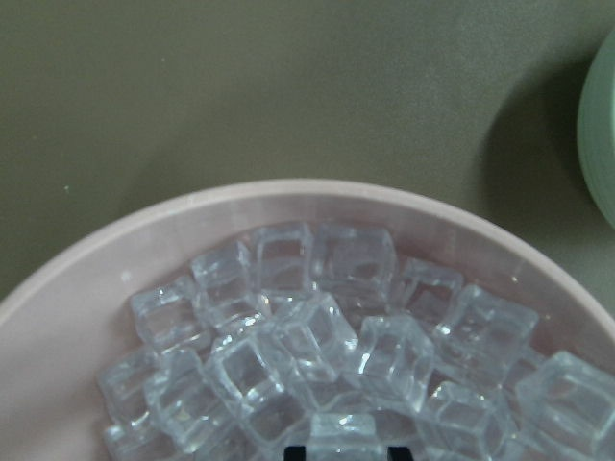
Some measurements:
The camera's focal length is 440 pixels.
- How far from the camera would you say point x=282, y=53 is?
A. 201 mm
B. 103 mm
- A. 201 mm
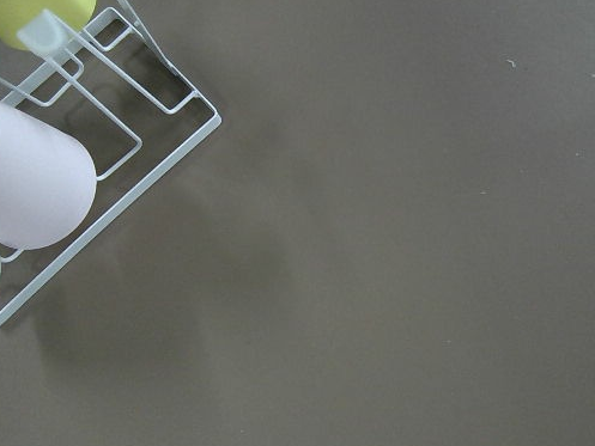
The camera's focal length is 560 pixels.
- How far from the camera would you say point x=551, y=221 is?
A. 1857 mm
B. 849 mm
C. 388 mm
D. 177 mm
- C. 388 mm
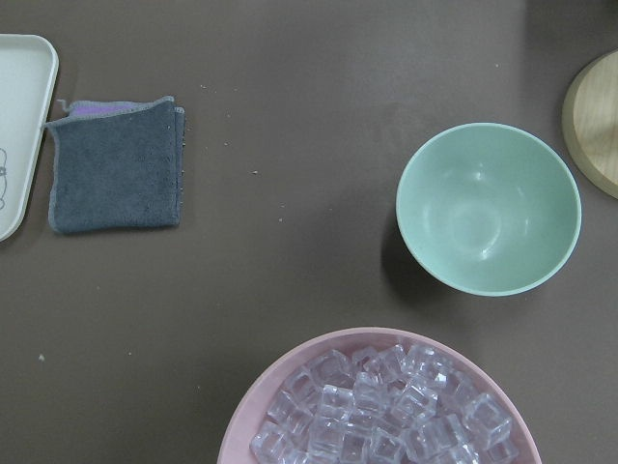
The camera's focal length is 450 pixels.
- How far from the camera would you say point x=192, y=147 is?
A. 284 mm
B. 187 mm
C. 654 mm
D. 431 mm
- D. 431 mm
